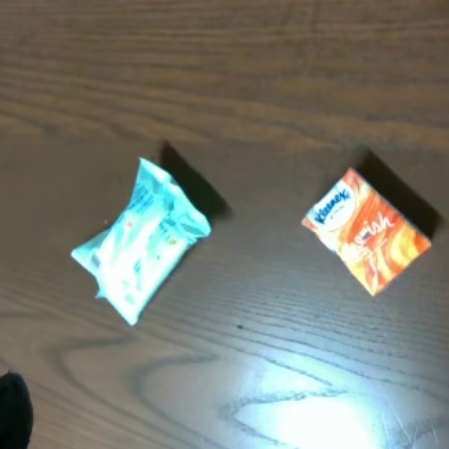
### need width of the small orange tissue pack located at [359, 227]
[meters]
About 0.047 meters.

